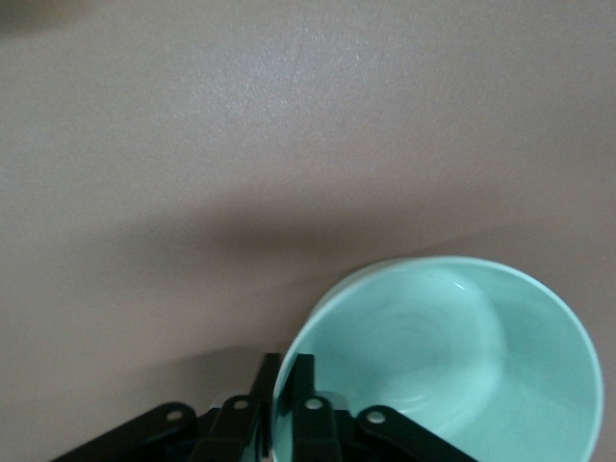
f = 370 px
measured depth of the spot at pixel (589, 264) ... 6.4 in.
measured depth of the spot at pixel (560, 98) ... 5.8 in.
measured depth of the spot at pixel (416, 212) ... 6.1 in.
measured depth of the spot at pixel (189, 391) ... 6.6 in.
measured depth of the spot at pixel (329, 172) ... 5.9 in.
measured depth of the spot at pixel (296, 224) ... 6.1 in.
